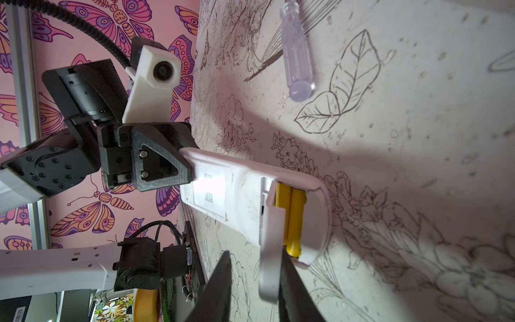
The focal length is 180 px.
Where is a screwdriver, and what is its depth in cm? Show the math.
Location: (297, 64)
Endpoints: (283, 52), (307, 49)
Size in the image = sqrt((307 - 283)^2 + (52 - 49)^2) = 24 px
Physical size ≈ 1.8 cm
Depth = focal length * physical size / size in the image = 180 * 1.8 / 24 = 13.5 cm
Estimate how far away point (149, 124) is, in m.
0.19
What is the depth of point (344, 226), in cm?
10.5
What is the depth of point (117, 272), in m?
0.33
